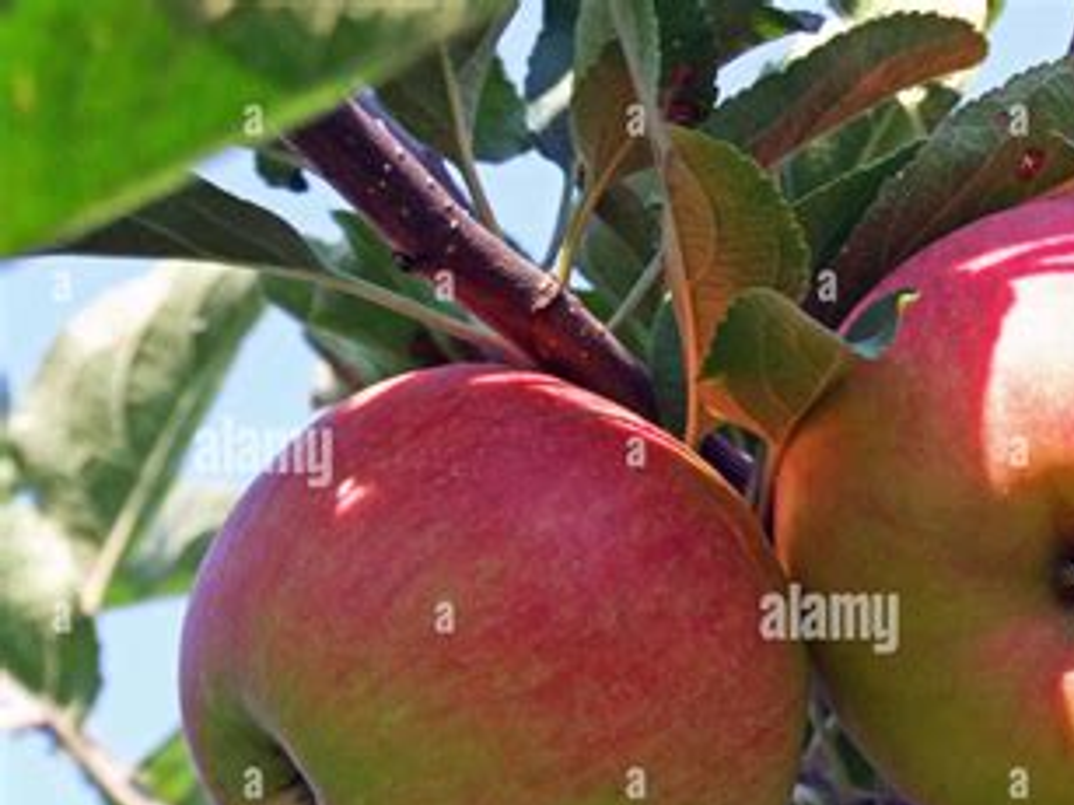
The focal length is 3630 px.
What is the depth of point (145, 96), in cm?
25.6
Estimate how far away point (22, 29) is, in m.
0.254
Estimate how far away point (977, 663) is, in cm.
38.9
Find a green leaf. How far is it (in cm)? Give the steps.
Pixel: (295, 274)
Edge pixels: (134, 211), (449, 341)
Span in the image = sqrt((449 - 134)^2 + (341 - 211)^2) = 341 px
True span ≈ 4.1 cm
Distance = focal length * true span / span in the image = 3630 * 4.1 / 341 = 43.6 cm
